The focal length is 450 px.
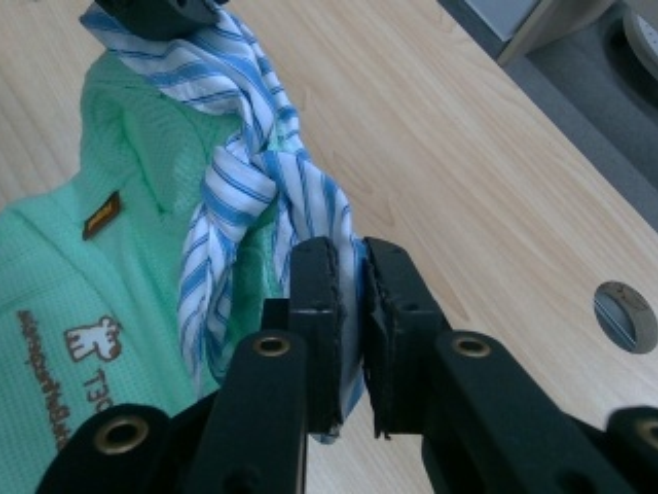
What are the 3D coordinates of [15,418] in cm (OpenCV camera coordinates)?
(-13.0, 7.1, 17.6)

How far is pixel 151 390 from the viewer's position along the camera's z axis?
195 millimetres

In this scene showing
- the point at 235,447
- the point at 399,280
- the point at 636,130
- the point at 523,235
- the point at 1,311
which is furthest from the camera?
the point at 636,130

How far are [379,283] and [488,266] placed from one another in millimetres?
215

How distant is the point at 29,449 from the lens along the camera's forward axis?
0.173 metres

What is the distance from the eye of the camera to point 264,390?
0.061m

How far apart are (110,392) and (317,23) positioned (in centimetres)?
29.0

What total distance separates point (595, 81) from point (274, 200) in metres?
1.521

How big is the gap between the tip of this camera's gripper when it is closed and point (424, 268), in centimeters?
16.6

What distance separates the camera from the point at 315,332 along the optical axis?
0.250ft

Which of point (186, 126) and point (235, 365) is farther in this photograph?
point (186, 126)

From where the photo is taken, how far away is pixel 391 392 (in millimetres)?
78

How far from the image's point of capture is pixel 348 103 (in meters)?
0.310

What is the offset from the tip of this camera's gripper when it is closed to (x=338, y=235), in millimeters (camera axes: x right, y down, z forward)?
(-1, -11, -19)

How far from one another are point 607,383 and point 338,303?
254 mm

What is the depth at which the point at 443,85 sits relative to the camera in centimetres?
34.6

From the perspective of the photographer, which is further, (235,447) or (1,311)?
(1,311)

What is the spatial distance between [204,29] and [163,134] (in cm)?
4.3

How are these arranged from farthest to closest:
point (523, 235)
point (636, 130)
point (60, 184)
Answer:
1. point (636, 130)
2. point (523, 235)
3. point (60, 184)

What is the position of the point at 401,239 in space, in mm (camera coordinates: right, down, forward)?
(44, -4, 274)

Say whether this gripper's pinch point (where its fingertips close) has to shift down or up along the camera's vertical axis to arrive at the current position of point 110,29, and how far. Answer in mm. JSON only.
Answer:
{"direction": "up", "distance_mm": 65}

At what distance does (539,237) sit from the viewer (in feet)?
0.999

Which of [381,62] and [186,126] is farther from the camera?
[381,62]

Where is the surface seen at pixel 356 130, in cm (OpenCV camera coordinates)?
(1.8, -7.8, 30.2)

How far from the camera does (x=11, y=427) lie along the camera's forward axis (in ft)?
0.574

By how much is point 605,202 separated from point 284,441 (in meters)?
0.357

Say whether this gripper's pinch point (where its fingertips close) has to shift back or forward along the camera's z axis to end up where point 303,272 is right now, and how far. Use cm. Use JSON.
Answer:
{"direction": "back", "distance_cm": 2.7}
